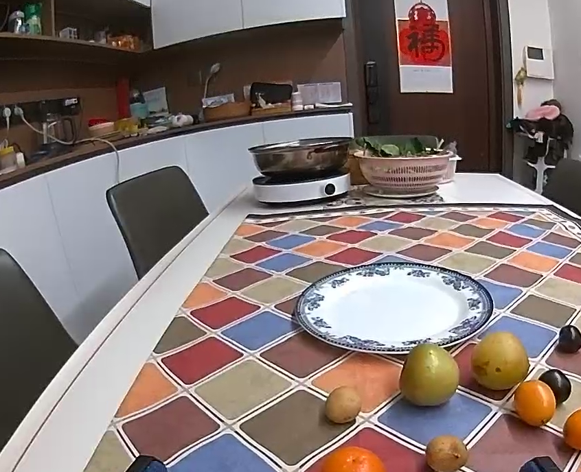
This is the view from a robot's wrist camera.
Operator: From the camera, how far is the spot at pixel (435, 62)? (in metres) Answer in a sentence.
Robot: The spot at pixel (435, 62) sits 2.38 meters from the camera.
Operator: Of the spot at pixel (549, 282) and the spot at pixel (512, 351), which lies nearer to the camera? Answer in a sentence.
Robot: The nearer to the camera, of the spot at pixel (549, 282) and the spot at pixel (512, 351), is the spot at pixel (512, 351).
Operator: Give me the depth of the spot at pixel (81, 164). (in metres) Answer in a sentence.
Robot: The distance between the lens and the spot at pixel (81, 164) is 1.27 meters.
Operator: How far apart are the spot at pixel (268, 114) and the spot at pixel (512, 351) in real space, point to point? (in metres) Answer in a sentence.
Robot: In the real scene, the spot at pixel (268, 114) and the spot at pixel (512, 351) are separated by 2.04 meters, point to point.
